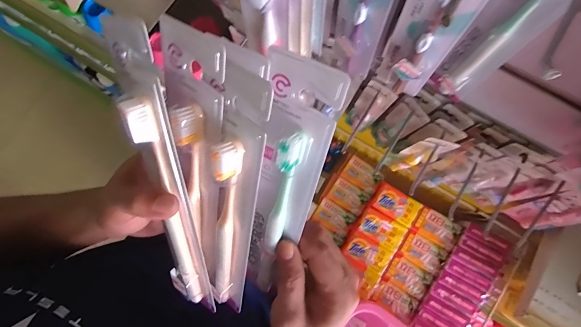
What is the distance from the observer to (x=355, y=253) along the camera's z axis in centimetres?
81.9

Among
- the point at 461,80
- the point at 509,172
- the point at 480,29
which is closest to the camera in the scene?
the point at 480,29

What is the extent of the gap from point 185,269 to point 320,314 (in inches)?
4.48

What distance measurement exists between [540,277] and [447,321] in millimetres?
274

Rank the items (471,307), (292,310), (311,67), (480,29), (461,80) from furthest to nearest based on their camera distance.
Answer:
(471,307) > (461,80) > (480,29) > (292,310) > (311,67)

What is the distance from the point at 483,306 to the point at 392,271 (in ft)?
0.729

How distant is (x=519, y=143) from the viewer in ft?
1.495

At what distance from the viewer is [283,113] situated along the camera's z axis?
20.0 centimetres

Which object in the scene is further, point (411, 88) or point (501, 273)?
point (501, 273)

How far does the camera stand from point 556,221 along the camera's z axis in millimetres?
550

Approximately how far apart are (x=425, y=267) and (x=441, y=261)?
42 mm

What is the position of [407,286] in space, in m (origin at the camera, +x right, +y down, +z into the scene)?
(0.292, 0.307, 0.802)

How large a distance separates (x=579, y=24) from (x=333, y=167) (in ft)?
2.128

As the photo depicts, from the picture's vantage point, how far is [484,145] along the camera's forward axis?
0.466 metres

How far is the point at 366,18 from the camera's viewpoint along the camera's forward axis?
295mm

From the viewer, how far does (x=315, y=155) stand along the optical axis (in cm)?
20.4

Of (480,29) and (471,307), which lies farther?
(471,307)

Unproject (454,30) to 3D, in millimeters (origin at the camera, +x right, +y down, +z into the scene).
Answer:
(133, -108, 260)

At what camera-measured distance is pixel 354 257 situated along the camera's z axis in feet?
2.686

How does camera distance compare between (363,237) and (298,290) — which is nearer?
(298,290)

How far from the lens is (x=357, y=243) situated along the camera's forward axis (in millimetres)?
813

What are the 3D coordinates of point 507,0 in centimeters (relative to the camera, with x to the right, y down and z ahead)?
(17.9, -13.4, 26.4)

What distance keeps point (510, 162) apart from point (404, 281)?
453 mm
